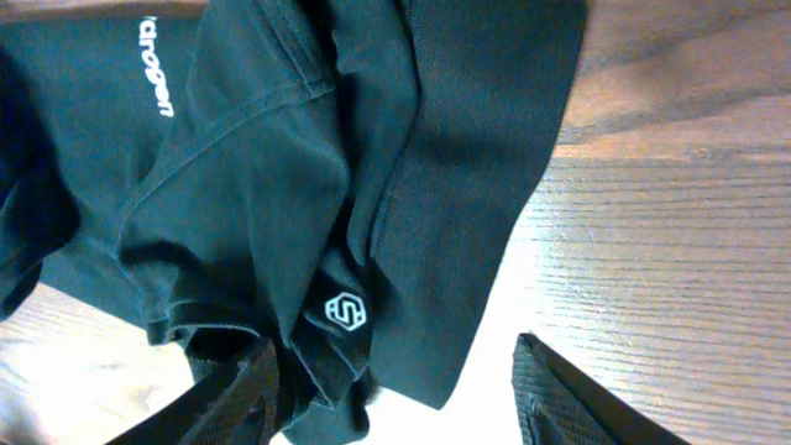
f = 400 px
fingertip-to-small white logo at (344, 308) distance	0.090 m
axial distance tip to the garment at (300, 209)	0.097 m
L/R of the garment at (300, 209) w.r.t. gripper	left
